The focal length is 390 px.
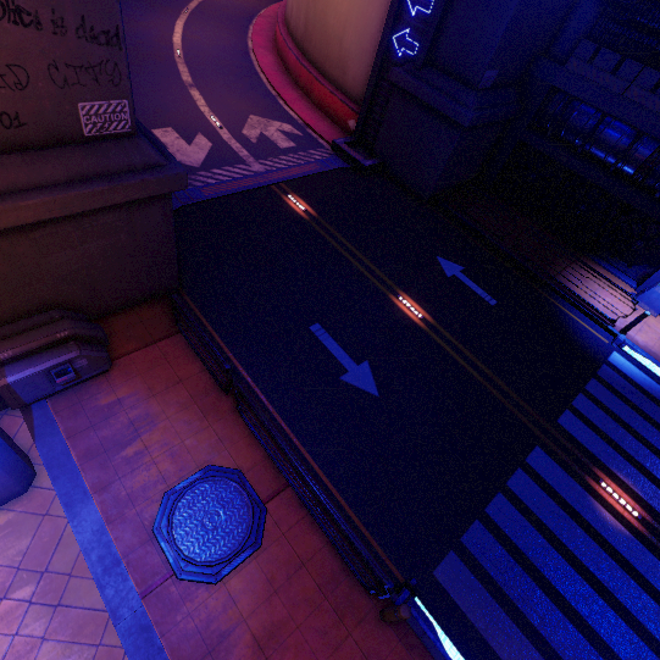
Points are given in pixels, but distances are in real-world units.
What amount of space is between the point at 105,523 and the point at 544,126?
71.3 ft

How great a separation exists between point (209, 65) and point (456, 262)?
62.6ft

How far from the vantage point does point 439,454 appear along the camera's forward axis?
10.4m

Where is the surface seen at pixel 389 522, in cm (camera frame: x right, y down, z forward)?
(134, 439, 900)

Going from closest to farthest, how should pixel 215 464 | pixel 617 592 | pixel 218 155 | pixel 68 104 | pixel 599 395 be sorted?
pixel 68 104 → pixel 215 464 → pixel 617 592 → pixel 599 395 → pixel 218 155

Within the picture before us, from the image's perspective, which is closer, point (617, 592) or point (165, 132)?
point (617, 592)

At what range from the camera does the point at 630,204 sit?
53.6 feet

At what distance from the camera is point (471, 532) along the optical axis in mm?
9326

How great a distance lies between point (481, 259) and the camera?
1656cm

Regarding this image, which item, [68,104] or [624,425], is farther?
[624,425]

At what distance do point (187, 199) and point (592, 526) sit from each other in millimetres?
16047

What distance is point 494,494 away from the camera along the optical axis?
10063 mm

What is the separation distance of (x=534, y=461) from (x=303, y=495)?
663cm

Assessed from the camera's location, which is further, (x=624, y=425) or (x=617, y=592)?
(x=624, y=425)

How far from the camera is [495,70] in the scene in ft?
50.1

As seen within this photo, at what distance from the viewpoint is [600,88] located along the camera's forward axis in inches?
610

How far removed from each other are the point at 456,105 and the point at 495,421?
12.1m

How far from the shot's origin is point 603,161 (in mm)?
17045

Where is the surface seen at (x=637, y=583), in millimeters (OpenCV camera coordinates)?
(7223, 5978, 9551)

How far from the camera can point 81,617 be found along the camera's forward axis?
6544mm

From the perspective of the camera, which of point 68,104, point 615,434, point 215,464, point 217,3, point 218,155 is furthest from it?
point 217,3

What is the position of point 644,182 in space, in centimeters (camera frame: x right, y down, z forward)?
(1266, -596, 1618)

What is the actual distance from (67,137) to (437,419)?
35.3 ft
